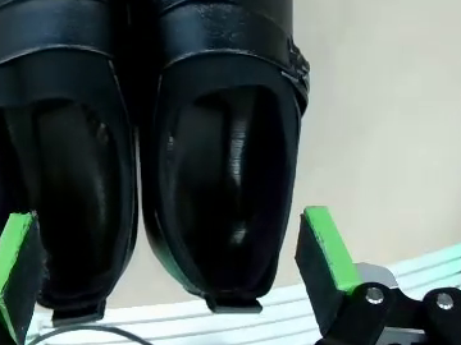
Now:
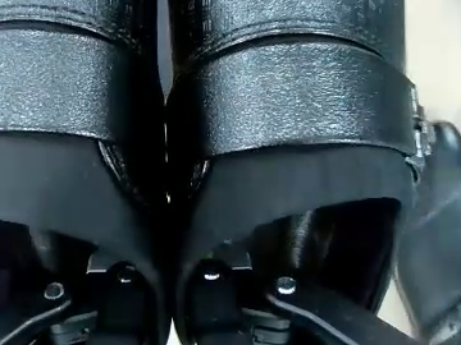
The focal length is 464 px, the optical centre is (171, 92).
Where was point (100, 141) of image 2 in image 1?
moved
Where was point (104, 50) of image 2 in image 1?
moved
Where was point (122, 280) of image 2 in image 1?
moved
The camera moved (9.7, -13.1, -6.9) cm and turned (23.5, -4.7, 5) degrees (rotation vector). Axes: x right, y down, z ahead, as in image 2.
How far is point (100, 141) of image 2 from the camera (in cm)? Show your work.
Same point in image 1: it moved, so can't triangulate
Depth ≈ 9.5 cm
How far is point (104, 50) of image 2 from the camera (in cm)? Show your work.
Same point in image 1: it moved, so can't triangulate
Depth ≈ 10.0 cm
